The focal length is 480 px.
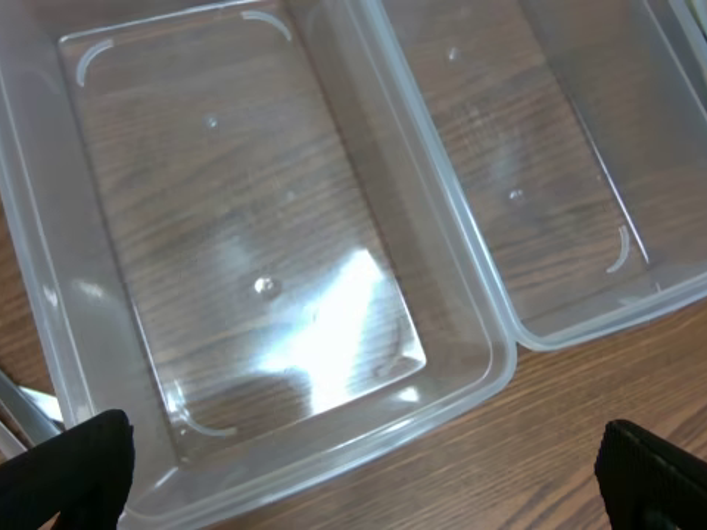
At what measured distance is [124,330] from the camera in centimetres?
28.0

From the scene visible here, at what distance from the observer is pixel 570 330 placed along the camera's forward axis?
0.226 meters

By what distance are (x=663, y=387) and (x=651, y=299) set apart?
13.4cm

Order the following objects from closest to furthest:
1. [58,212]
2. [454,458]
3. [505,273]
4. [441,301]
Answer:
[58,212]
[441,301]
[454,458]
[505,273]

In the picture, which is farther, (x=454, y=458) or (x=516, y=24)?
(x=516, y=24)

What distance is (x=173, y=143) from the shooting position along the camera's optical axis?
1.047 feet

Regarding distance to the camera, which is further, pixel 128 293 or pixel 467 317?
pixel 128 293

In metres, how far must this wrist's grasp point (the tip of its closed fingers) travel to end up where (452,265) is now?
0.152

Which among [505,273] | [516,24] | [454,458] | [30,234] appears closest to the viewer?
[30,234]

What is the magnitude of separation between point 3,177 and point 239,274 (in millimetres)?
133

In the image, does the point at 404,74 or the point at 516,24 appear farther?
the point at 516,24

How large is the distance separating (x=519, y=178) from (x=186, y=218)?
0.234 metres

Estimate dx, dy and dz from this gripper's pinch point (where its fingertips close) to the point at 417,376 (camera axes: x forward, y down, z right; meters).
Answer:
(0.207, 0.037, 0.038)

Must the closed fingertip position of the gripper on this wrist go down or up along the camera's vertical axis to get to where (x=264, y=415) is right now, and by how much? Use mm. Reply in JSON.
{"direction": "down", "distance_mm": 56}

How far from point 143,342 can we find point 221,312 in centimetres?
4.8

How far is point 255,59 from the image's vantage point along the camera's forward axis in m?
0.340

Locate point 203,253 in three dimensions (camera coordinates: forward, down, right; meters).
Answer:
(0.306, -0.007, -0.094)

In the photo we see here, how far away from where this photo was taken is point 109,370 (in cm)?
22.9

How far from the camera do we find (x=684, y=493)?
69 mm

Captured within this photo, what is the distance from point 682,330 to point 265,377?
0.297m

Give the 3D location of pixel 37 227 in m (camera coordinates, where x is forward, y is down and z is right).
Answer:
(0.206, -0.016, -0.134)

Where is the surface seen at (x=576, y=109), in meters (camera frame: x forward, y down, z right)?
(0.367, -0.122, 0.175)

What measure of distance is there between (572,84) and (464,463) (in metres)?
0.294

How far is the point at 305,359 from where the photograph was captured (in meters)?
0.299

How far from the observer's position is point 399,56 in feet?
0.790

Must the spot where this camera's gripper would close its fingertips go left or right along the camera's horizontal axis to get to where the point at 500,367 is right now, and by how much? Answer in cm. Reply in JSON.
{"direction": "right", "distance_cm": 6.3}

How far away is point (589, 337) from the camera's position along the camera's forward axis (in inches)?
8.59
